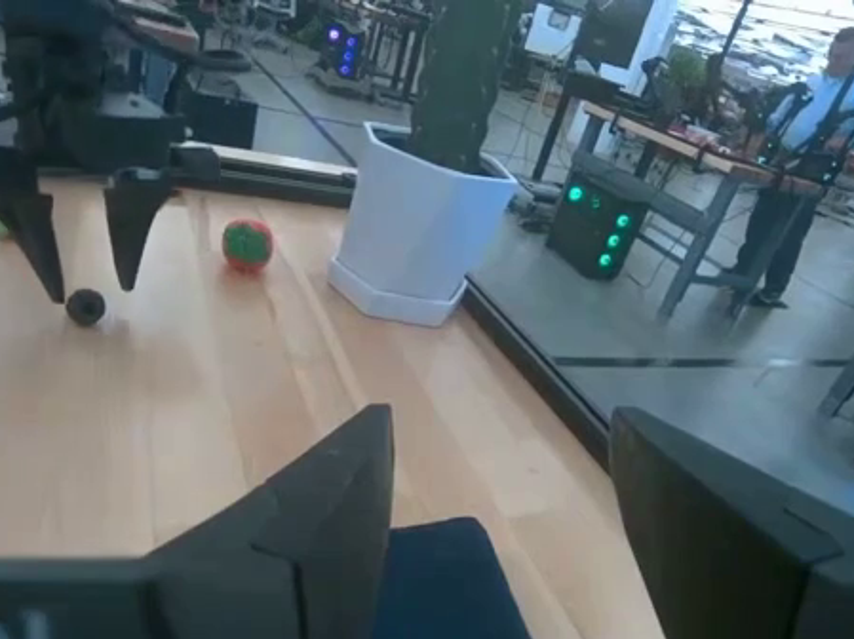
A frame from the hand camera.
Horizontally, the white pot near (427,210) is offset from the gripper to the left.
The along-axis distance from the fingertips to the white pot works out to 39.9 centimetres.
